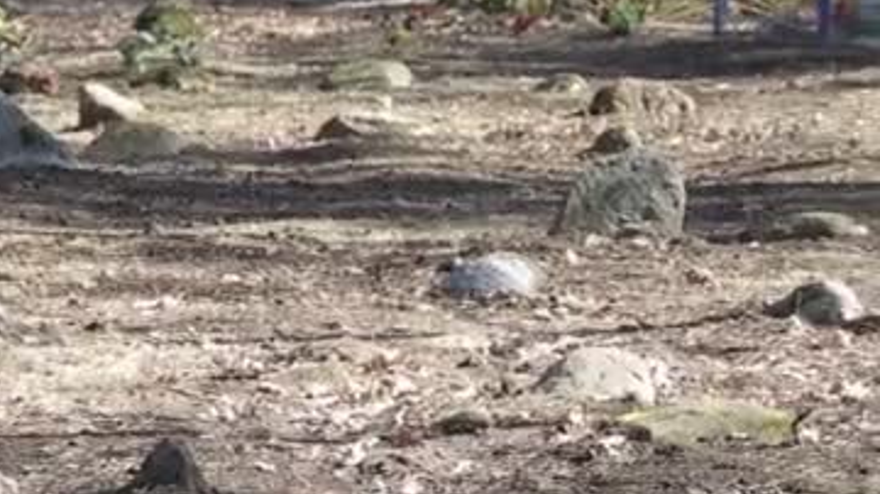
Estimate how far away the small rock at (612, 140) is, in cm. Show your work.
Edge pixels: (582, 153), (642, 139)
Real size ≈ 35.8 cm
Size in the image = √((642 - 582)² + (153 - 139)²) = 62 px
Focal length ≈ 2700 px
Distance from the camera = focal length · real size / size in the image = 2700 · 35.8 / 62 = 1559.0 cm
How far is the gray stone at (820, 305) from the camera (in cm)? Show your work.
Edge pixels: (764, 307), (864, 307)
Real size ≈ 35.6 cm
Size in the image = 864 - 764 = 100 px
Distance from the camera = focal length · real size / size in the image = 2700 · 35.6 / 100 = 961.2 cm
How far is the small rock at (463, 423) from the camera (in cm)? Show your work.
Edge pixels: (434, 424), (493, 421)
Real size ≈ 17.1 cm
Size in the image = √((493 - 434)² + (424 - 421)²) = 59 px
Distance from the camera = focal length · real size / size in the image = 2700 · 17.1 / 59 = 782.5 cm
